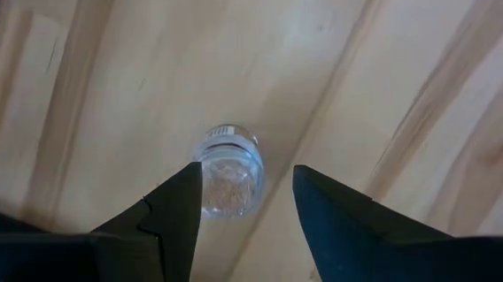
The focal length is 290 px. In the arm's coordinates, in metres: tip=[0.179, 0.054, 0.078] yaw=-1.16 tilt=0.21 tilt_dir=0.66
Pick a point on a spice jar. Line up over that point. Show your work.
Spice jar: pixel (228, 197)
Spot straight below the gripper: (245, 150)
Error right in the image: about -0.008 m
Error up in the image: about -0.019 m
Image right, in the arm's axes = (cos(yaw), sin(yaw)) = (cos(-1.16), sin(-1.16)) = (0.399, -0.917)
Image up, in the arm's axes = (-sin(yaw), cos(yaw)) = (0.917, 0.399)
Move = error right * image right + error up * image up = -0.008 * (0.399, -0.917) + (-0.019) * (0.917, 0.399) = (-0.021, 0.000) m
New position = tip + move = (0.179, 0.054) + (-0.021, 0.000) = (0.158, 0.054) m
Distance to move = sqrt((-0.021)^2 + 0.000^2) = 0.021 m
Lined up already (within 0.02 m)? 0.021 >= 0.02, so no
